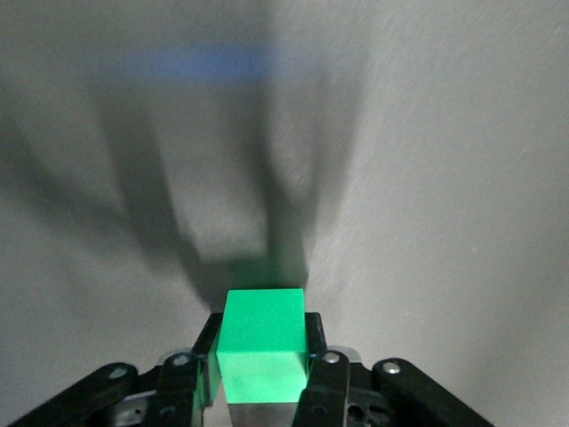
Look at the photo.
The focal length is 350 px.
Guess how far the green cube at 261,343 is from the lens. 13.5 centimeters
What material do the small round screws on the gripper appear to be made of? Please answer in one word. Metal
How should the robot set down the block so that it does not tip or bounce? It should lower the block until a flat face rests on the surface, and then open the fingers slowly.
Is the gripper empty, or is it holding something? The gripper is holding a green block between its fingers.
